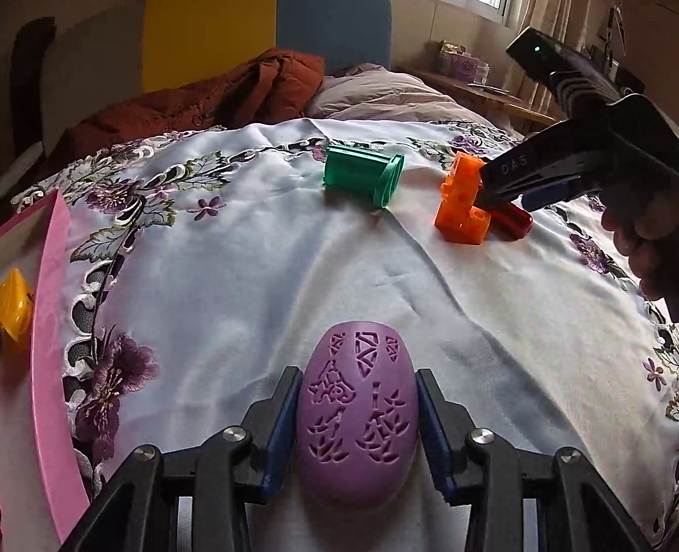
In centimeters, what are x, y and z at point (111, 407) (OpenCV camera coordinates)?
(-10.0, 5.4, 9.8)

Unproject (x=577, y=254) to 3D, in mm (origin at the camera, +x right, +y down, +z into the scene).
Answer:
(223, -25, 229)

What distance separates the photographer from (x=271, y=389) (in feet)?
0.39

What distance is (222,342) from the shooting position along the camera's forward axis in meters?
0.13

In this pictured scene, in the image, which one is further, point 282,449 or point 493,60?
point 493,60

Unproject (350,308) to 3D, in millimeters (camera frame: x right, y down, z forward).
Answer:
(5, 17, 157)

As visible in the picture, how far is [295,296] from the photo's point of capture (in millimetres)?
158

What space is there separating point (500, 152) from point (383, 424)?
1.505 ft

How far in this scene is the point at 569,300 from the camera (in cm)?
18.0

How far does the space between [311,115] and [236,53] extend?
1.265 feet

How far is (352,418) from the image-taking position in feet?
0.28

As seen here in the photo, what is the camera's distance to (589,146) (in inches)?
4.04

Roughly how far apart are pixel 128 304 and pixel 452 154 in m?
0.38

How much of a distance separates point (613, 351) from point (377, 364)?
18.3 centimetres

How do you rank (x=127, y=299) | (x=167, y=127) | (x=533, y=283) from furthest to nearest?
(x=167, y=127), (x=533, y=283), (x=127, y=299)

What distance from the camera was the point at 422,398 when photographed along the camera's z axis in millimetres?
93

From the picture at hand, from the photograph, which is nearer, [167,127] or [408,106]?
[167,127]

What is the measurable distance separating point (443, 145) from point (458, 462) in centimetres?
39.1

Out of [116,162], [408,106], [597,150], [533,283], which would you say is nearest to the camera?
[597,150]

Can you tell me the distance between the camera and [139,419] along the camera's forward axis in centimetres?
9.6

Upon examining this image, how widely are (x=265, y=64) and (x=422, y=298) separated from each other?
623 millimetres

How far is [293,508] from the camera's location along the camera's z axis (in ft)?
0.28

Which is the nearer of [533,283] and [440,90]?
[533,283]
